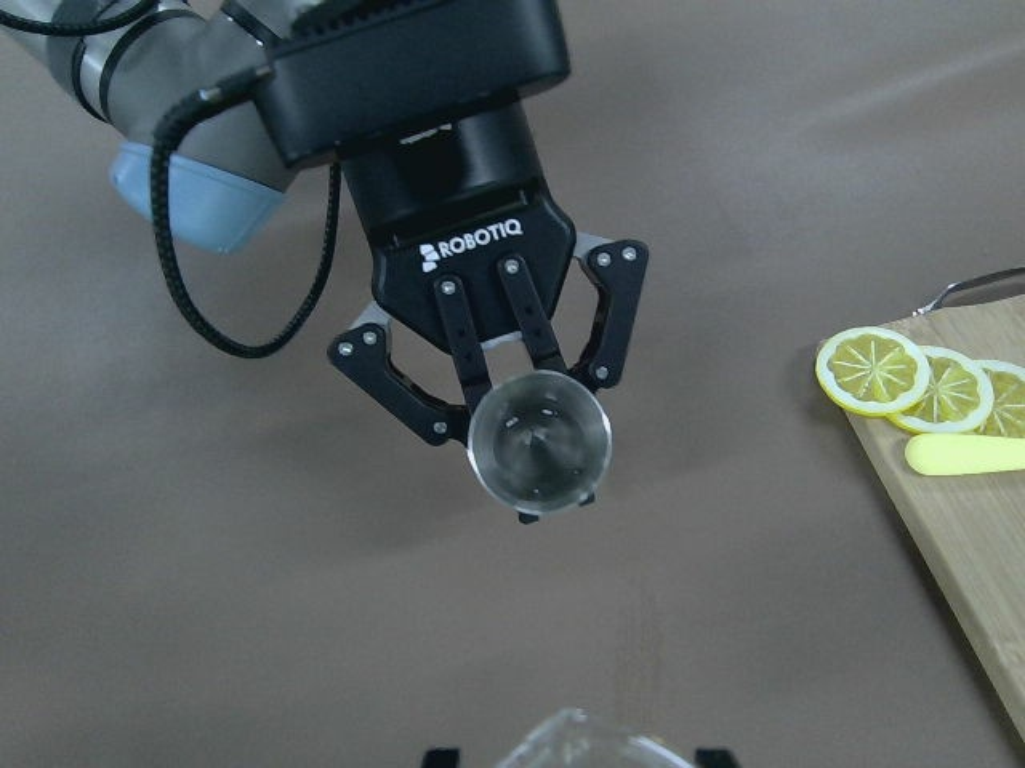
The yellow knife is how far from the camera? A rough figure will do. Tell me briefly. 38 cm, roughly.
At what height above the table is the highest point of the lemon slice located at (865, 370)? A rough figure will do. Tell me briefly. Its top is 3 cm up.
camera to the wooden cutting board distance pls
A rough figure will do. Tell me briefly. Close to 37 cm.
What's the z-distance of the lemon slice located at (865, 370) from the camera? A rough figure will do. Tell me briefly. Roughly 42 cm.
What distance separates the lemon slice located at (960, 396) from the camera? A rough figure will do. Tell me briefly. It's 40 cm away.
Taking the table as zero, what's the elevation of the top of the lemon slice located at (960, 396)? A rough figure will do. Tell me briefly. Its top is 3 cm up.
